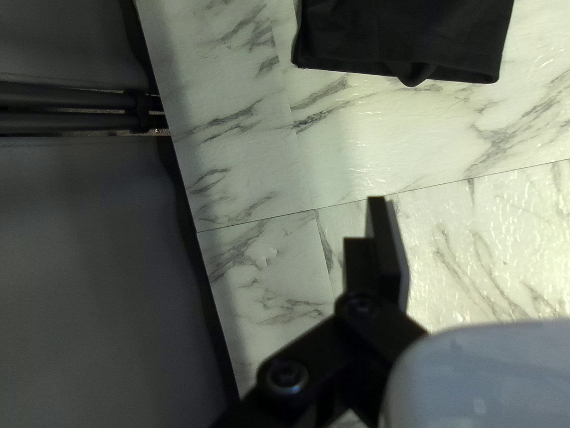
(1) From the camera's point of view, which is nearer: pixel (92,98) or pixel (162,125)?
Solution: pixel (92,98)
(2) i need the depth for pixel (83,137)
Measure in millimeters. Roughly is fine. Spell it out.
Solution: five hundred one millimetres
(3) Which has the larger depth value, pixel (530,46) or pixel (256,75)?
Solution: pixel (256,75)
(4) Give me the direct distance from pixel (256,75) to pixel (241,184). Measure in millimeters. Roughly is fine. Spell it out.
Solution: one hundred twenty-seven millimetres
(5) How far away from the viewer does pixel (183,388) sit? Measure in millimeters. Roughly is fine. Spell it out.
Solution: five hundred sixty-one millimetres
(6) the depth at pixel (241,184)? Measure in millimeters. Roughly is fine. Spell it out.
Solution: five hundred seventy-six millimetres
